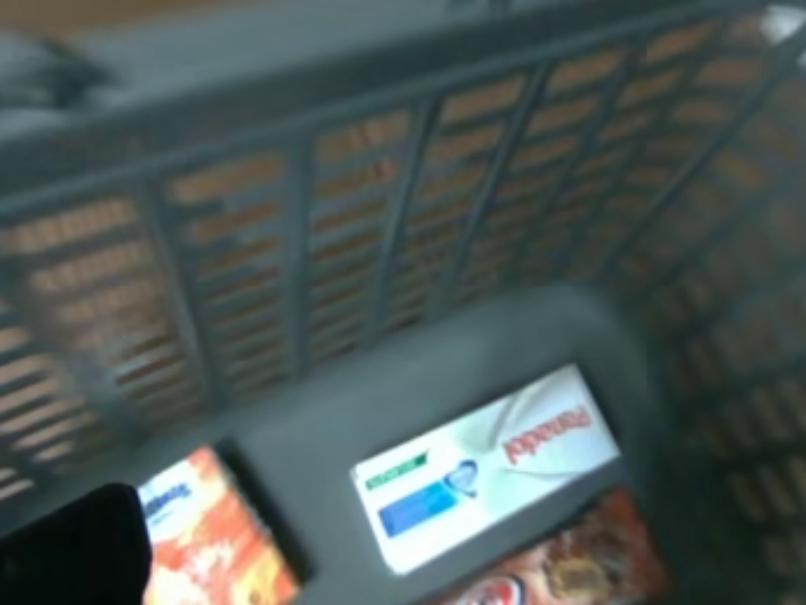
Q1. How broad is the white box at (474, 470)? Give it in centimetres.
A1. about 4.9 centimetres

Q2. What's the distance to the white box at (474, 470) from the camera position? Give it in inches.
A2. about 14.2 inches

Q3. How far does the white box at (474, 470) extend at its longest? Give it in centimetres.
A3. about 12.5 centimetres

